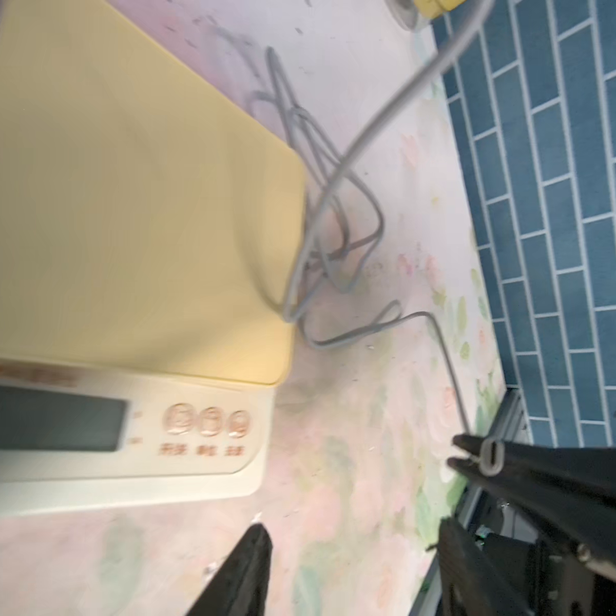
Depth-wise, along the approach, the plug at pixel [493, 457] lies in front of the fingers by 0.028 metres.
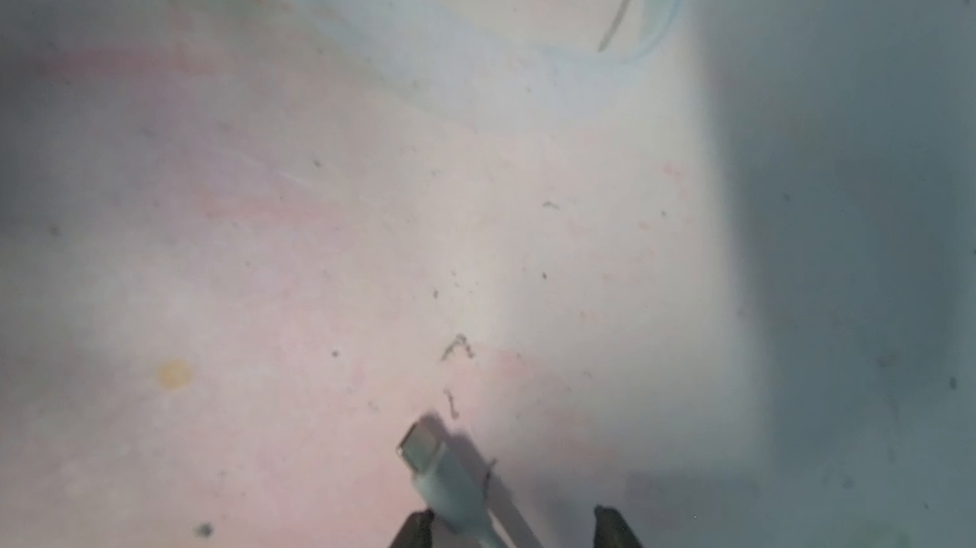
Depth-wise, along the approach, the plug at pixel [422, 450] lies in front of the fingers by 0.009 metres.
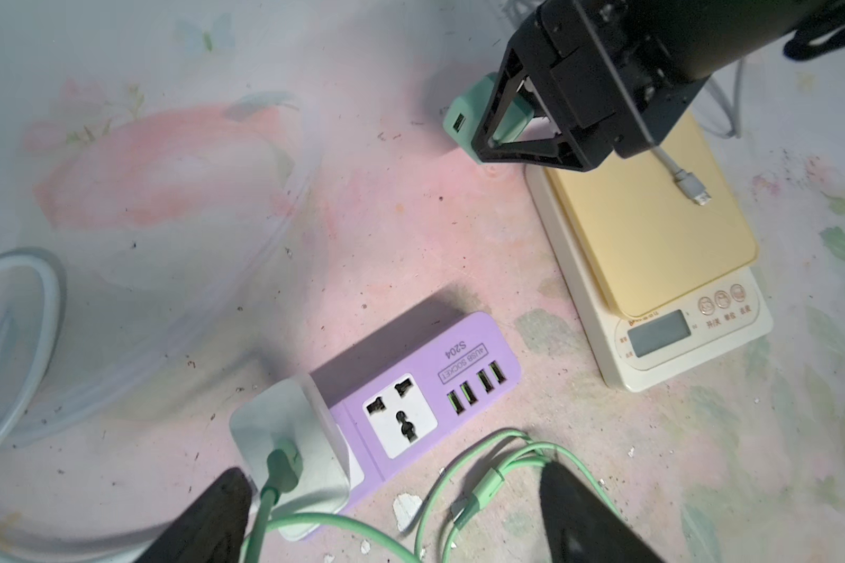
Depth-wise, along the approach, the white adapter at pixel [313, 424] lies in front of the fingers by 0.041 metres.
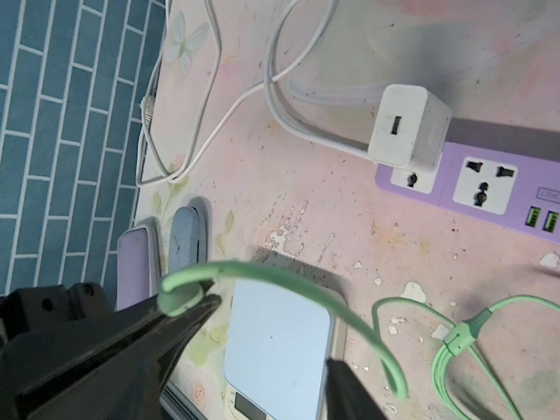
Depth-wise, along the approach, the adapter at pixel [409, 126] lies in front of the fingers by 0.179 metres.
